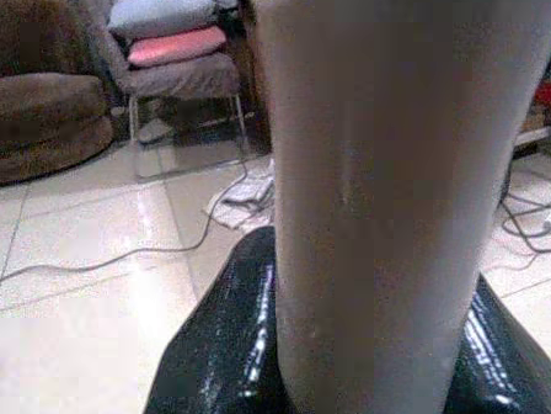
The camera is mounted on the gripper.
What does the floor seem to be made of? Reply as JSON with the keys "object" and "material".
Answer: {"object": "floor", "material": "glossy tile"}
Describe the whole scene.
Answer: A large, smooth, pale brownish object stands close to the camera, with shiny black gripper parts on both sides of it. Behind it is a light, glossy tiled floor with cables running across it. At the upper left are a rounded brown seat and a grey chair with pink and grey cushions stacked on it.
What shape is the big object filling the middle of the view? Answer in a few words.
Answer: Roughly cylindrical, like a cup
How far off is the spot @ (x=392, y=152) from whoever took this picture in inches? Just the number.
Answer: 2.0
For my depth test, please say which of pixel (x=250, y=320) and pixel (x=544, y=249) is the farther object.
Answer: pixel (x=544, y=249)
